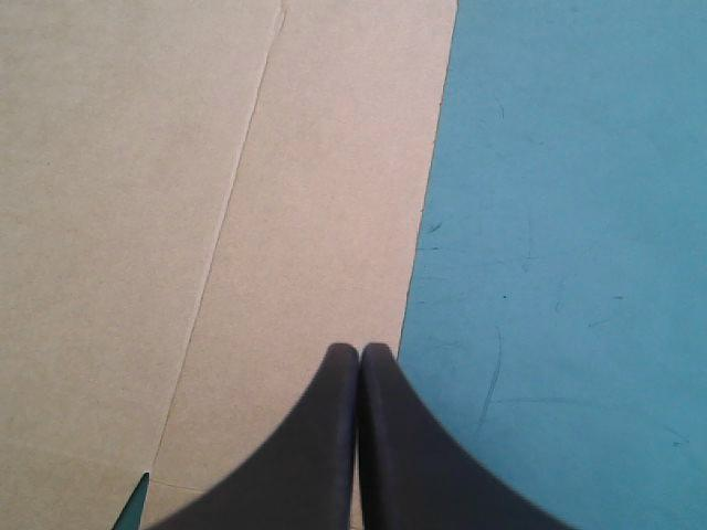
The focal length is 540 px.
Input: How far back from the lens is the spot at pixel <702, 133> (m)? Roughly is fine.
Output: 0.27 metres
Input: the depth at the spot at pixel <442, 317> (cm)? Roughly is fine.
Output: 26 centimetres
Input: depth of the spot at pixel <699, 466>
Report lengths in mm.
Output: 232 millimetres
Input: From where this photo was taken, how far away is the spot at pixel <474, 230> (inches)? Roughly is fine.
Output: 11 inches
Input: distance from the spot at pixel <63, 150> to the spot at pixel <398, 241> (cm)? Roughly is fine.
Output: 19 centimetres
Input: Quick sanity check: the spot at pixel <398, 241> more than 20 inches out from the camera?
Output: no
